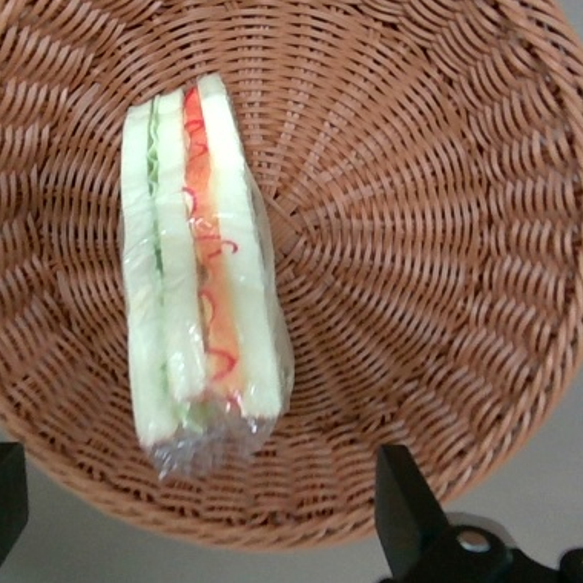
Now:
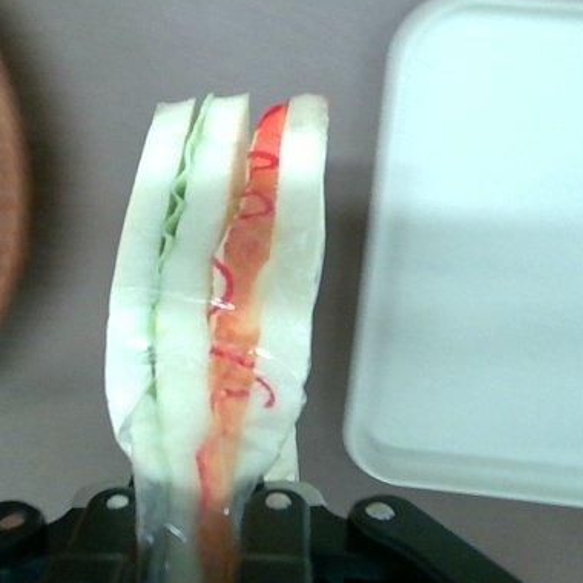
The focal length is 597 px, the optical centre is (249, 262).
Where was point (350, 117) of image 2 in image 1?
out of view
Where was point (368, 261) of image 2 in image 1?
out of view
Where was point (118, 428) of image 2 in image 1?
moved
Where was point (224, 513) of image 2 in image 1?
moved
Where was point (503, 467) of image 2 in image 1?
out of view
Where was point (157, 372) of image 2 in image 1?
moved
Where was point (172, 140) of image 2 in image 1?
moved
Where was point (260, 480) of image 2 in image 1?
on the gripper
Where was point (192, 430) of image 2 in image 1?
moved
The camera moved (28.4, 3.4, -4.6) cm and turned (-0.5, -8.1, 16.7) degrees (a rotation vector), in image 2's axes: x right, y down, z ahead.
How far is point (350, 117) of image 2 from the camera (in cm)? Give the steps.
In image 1: out of view, so can't triangulate
Depth by eye ≈ 30.7 cm
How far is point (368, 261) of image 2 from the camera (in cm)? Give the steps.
In image 1: out of view, so can't triangulate
Depth by eye ≈ 32.3 cm
